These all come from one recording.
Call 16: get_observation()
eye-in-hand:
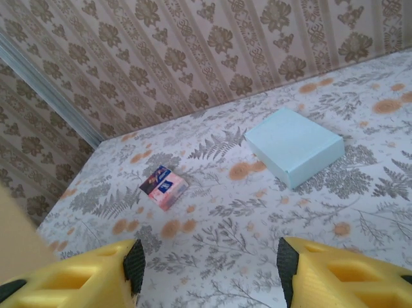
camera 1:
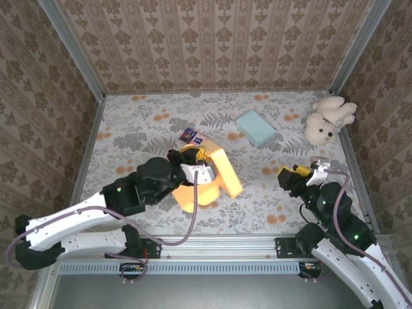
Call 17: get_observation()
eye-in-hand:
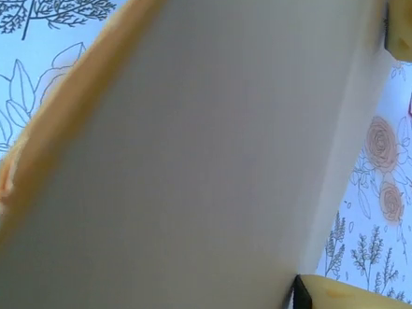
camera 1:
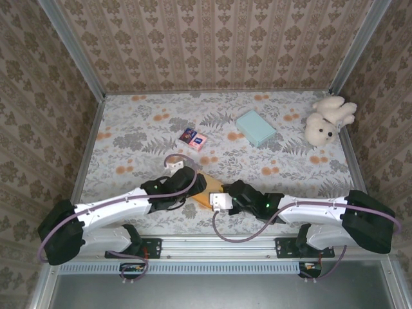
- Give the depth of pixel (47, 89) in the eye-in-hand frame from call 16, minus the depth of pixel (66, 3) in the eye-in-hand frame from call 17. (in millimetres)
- 718 millimeters
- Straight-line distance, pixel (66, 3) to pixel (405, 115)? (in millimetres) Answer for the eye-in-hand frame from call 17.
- Approx. 245 millimeters
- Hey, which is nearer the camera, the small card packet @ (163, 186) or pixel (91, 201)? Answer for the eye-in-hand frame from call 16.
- The small card packet @ (163, 186)
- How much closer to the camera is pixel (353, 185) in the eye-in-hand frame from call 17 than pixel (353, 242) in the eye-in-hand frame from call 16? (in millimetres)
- 84 millimeters
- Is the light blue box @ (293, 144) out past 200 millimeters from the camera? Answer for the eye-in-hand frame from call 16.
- Yes
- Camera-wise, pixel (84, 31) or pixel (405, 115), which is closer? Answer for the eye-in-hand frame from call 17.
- Pixel (84, 31)
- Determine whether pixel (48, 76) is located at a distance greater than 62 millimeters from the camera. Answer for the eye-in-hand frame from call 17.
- Yes
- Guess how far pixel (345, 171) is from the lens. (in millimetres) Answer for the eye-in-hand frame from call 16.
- Approx. 384 millimeters
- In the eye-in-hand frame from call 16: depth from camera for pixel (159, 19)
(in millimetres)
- Approx. 627 millimeters
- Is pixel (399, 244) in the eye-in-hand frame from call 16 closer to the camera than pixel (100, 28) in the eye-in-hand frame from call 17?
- No
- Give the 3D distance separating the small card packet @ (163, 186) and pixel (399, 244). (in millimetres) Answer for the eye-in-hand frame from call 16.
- Approx. 398 millimeters
